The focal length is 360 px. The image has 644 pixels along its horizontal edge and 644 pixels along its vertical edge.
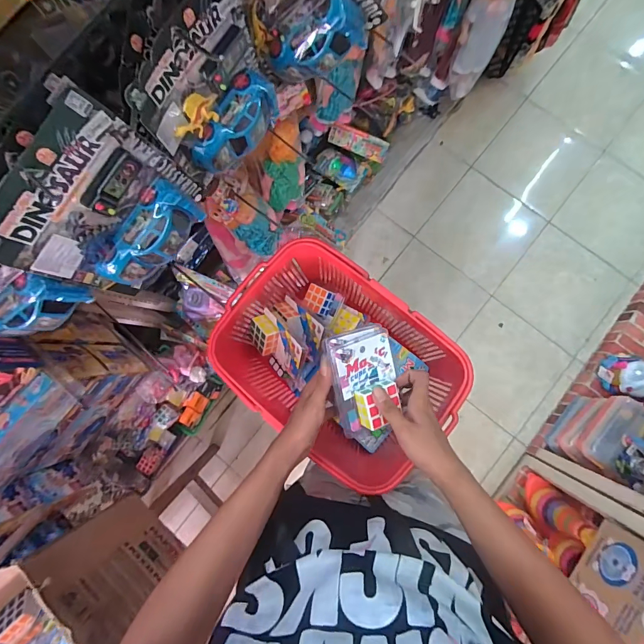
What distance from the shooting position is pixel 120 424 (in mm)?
1207

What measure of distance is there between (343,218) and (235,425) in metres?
0.917

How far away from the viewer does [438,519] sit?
1.820 feet

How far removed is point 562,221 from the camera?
1.427 meters

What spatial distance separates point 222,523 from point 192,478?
834 millimetres

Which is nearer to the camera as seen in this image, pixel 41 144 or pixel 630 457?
pixel 41 144

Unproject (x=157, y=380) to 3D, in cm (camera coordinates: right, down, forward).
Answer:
(-50.6, 17.9, 114.4)

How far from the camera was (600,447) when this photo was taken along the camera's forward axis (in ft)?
3.510

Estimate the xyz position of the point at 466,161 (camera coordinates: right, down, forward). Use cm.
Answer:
(60.5, -67.3, 147.3)

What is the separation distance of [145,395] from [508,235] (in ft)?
4.803

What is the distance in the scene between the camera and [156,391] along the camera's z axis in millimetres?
1152

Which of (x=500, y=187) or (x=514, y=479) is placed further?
(x=500, y=187)

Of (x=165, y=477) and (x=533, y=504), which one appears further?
(x=165, y=477)

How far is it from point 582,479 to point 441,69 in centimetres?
137.4

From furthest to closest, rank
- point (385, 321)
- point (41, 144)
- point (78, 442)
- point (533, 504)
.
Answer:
1. point (533, 504)
2. point (78, 442)
3. point (385, 321)
4. point (41, 144)

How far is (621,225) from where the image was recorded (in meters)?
1.383

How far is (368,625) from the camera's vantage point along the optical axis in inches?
11.86

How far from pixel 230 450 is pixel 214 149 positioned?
1.207 meters

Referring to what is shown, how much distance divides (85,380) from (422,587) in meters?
0.701

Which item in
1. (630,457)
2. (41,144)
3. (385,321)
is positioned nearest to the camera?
(41,144)

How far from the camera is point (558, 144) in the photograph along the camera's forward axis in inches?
55.45

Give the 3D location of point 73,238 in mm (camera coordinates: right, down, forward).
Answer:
(-298, -101, 443)

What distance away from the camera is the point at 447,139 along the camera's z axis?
1461 millimetres
